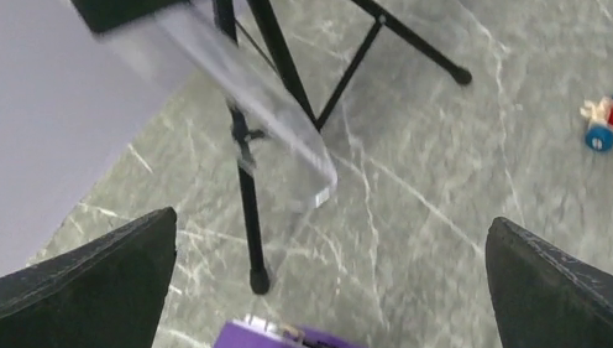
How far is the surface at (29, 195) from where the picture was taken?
24.2 in

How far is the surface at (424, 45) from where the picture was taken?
21.4 in

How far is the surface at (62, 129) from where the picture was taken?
24.5 in

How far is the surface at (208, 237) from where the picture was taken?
23.0 in

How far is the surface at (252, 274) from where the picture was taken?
20.3 in

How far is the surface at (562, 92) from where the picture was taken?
22.2 in

